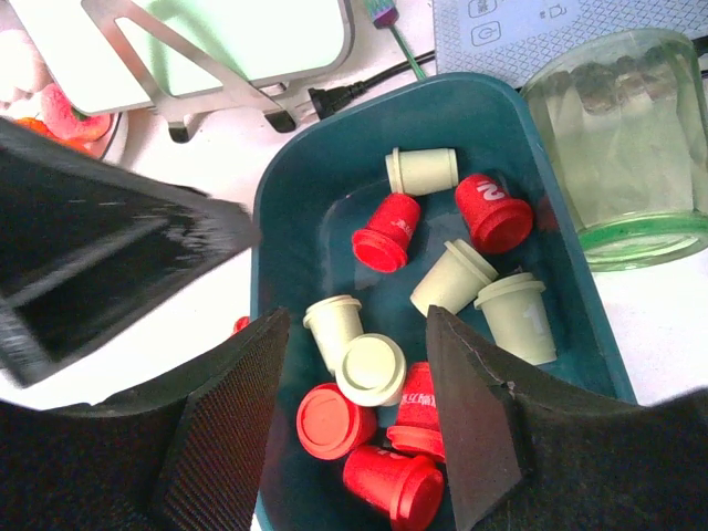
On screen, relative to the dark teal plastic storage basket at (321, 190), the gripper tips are lower.
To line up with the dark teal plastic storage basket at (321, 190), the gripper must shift left.
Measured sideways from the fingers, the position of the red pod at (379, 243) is 1.9 cm right.
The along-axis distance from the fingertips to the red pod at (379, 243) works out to 9.7 cm.
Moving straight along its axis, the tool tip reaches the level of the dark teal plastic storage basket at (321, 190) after 15.8 cm.
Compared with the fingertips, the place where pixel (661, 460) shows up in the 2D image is lower.
